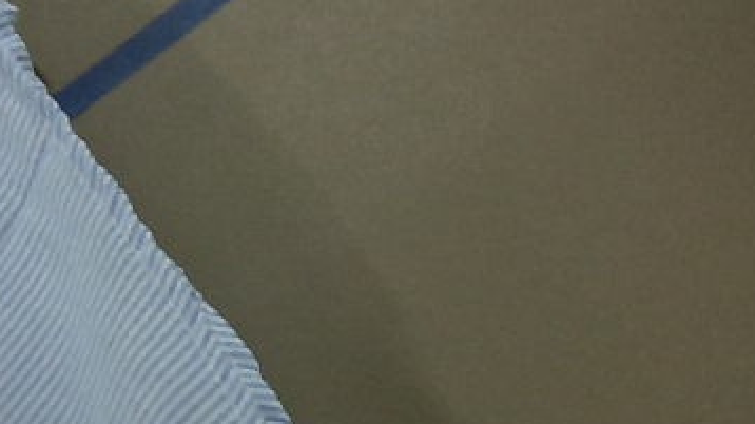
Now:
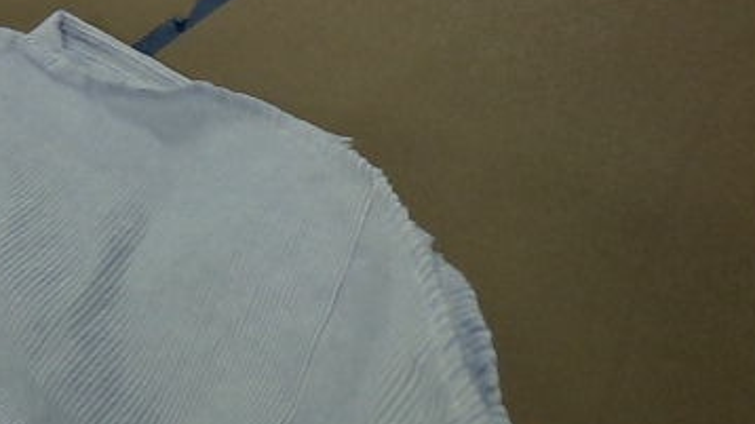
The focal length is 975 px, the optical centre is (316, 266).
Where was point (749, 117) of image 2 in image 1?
out of view
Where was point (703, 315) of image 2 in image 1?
out of view
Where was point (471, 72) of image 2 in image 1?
out of view
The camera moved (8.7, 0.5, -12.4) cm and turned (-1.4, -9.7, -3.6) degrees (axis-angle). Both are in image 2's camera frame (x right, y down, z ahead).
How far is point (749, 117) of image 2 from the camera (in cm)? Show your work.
Same point in image 1: out of view, so can't triangulate
Estimated depth: about 30.3 cm
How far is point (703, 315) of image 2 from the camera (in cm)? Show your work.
Same point in image 1: out of view, so can't triangulate
Estimated depth: about 28.9 cm
